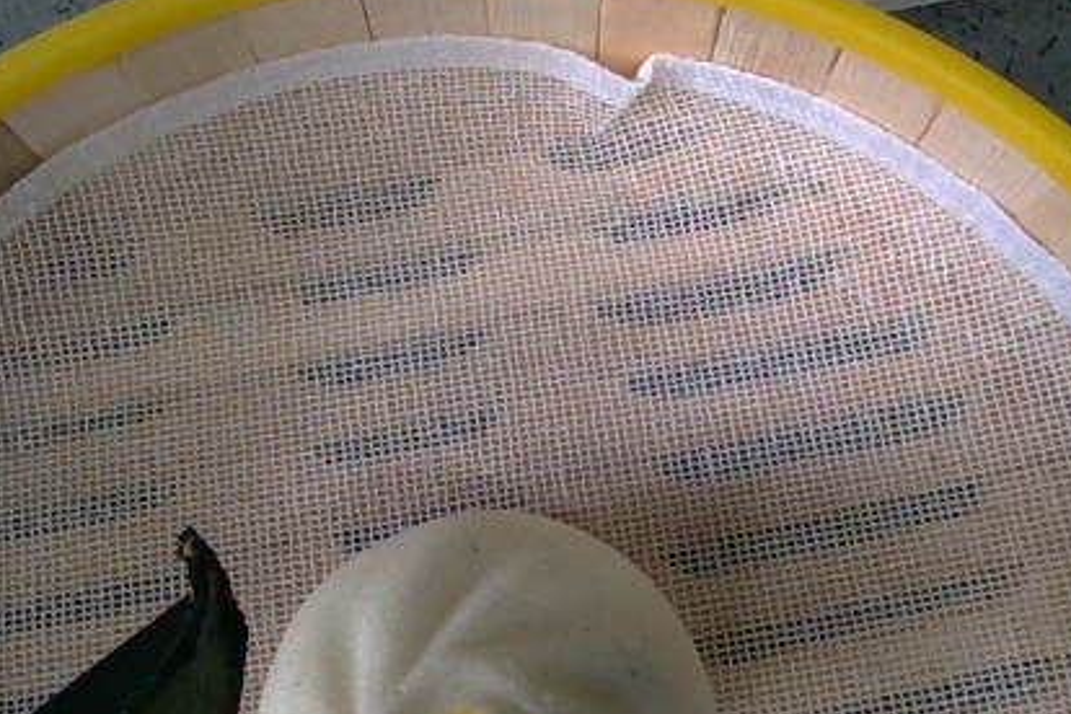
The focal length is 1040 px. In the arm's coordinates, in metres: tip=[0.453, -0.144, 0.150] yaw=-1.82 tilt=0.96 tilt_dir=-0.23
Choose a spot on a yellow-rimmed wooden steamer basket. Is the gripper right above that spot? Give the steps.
Yellow-rimmed wooden steamer basket: at (611, 1)
Going straight down, the gripper lands at: (646, 652)
Gap right in the image ≈ -0.004 m
Gap up in the image ≈ 0.090 m
Image right, in the arm's axes = (cos(yaw), sin(yaw)) = (cos(-1.82), sin(-1.82)) = (-0.247, -0.969)
Image up, in the arm's axes = (-sin(yaw), cos(yaw)) = (0.969, -0.247)
Move = gap right × image right + gap up × image up = -0.004 × (-0.247, -0.969) + 0.090 × (0.969, -0.247) = (0.088, -0.018) m
Goal = tip + move = (0.453, -0.144) + (0.088, -0.018) = (0.541, -0.162) m
Length of the move = √(0.088² + (-0.018)²) = 0.090 m
Lined up (within 0.02 m)? 0.090 ≥ 0.02, so no
